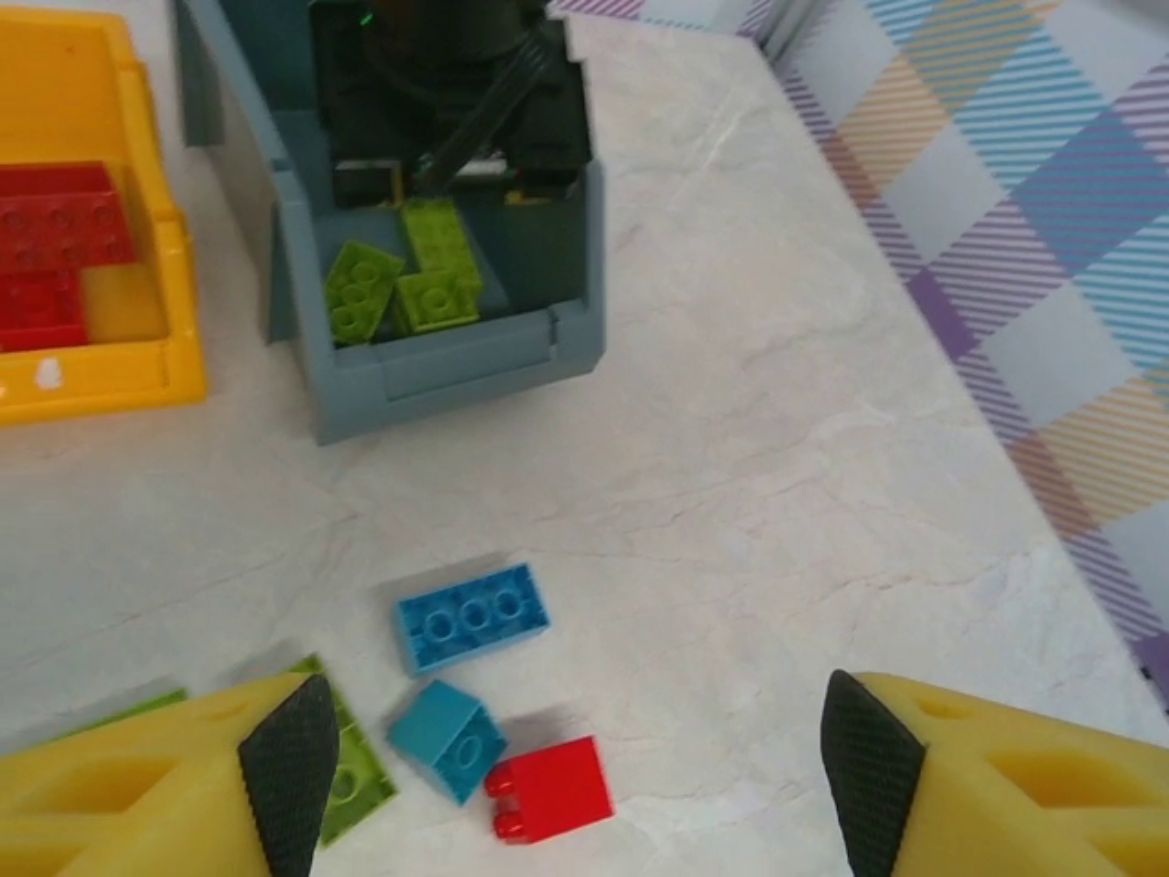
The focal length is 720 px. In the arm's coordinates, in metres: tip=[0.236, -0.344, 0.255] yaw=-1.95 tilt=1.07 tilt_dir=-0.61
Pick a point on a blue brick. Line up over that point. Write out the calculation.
Blue brick: pixel (457, 622)
Going straight down, the gripper lands at: (352, 828)
Offset right in the picture ≈ 0.032 m
Offset up in the picture ≈ 0.081 m
Picture right, in the arm's axes = (cos(yaw), sin(yaw)) = (cos(-1.95), sin(-1.95)) = (-0.370, -0.929)
Picture up, in the arm's axes = (-sin(yaw), cos(yaw)) = (0.929, -0.370)
Move = offset right * picture right + offset up * picture up = 0.032 * (-0.370, -0.929) + 0.081 * (0.929, -0.370) = (0.063, -0.060) m
New position = tip + move = (0.236, -0.344) + (0.063, -0.060) = (0.299, -0.404) m
Length of the move = sqrt(0.063^2 + (-0.060)^2) = 0.087 m
Lined up to begin with (within 0.02 m)? 0.087 >= 0.02, so no
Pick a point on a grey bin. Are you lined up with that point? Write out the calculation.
Grey bin: pixel (265, 41)
Going straight down, the gripper lands at: (352, 828)
Offset right in the picture ≈ -0.113 m
Offset up in the picture ≈ 0.379 m
Picture right, in the arm's axes = (cos(yaw), sin(yaw)) = (cos(-1.95), sin(-1.95)) = (-0.370, -0.929)
Picture up, in the arm's axes = (-sin(yaw), cos(yaw)) = (0.929, -0.370)
Move = offset right * picture right + offset up * picture up = -0.113 * (-0.370, -0.929) + 0.379 * (0.929, -0.370) = (0.394, -0.035) m
New position = tip + move = (0.236, -0.344) + (0.394, -0.035) = (0.630, -0.379) m
Length of the move = sqrt(0.394^2 + (-0.035)^2) = 0.396 m
Lined up (within 0.02 m)? 0.396 >= 0.02, so no
